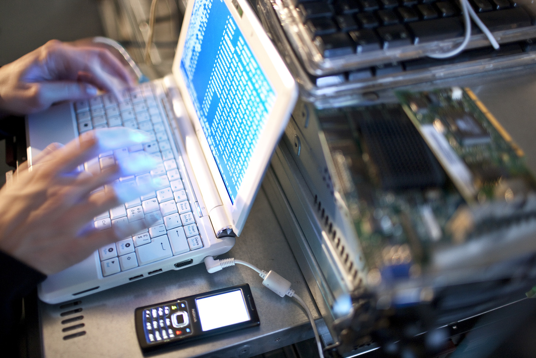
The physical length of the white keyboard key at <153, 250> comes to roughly 3 centimeters.
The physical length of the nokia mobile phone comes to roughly 10 centimeters.
